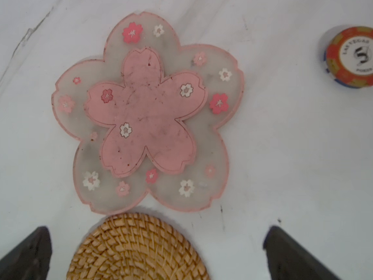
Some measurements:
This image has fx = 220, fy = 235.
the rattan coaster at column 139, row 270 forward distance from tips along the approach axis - 1 inch
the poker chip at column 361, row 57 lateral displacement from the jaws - 6 inches to the right
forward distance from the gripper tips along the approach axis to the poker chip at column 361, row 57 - 3 inches
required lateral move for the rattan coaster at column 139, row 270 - left
